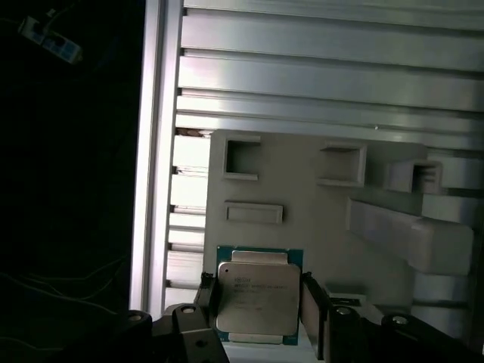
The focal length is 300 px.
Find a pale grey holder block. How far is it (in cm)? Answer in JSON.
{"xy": [343, 160], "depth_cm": 29.6}
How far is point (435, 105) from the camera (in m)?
0.300
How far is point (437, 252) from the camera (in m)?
0.162
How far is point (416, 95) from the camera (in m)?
0.299
